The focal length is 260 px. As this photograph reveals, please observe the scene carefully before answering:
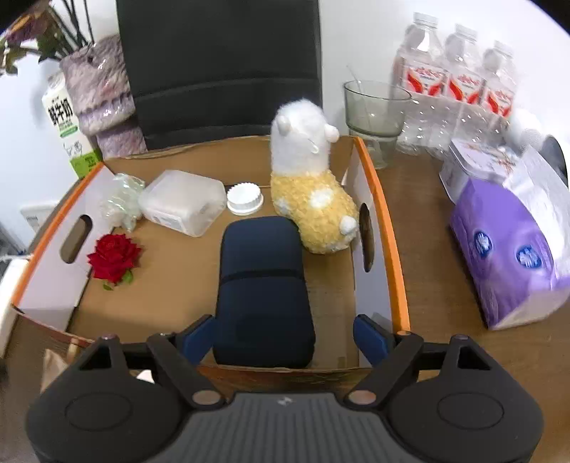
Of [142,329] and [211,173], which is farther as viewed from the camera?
[211,173]

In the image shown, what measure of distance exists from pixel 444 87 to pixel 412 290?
0.27 m

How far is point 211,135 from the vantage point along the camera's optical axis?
313 mm

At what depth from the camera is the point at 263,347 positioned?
0.16 m

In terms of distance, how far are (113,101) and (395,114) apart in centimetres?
38.0

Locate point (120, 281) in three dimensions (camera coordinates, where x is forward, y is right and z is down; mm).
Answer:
(237, -170, 26)

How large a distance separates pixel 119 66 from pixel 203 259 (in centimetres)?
31.3

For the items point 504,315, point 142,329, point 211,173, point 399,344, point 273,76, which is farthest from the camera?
point 211,173

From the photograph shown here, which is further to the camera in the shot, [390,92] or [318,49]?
[390,92]

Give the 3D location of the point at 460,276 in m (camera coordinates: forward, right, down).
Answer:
(0.216, 0.169, 0.019)

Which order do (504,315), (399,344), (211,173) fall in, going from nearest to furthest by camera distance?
(399,344), (504,315), (211,173)

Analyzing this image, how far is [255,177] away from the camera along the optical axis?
28.8 centimetres

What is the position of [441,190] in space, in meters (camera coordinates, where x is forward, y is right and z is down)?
(0.294, 0.203, -0.087)

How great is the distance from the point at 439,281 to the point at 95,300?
34.3 cm

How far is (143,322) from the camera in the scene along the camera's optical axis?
8.28 inches

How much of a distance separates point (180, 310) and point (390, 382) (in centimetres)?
19.7

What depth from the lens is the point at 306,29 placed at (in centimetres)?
18.8

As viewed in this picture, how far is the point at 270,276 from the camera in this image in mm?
197

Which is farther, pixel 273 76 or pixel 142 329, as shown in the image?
pixel 273 76

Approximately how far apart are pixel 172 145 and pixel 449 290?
382 millimetres

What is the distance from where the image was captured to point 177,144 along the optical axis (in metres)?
0.33

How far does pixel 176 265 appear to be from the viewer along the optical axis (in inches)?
9.60

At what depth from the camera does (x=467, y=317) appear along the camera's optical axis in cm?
19.1
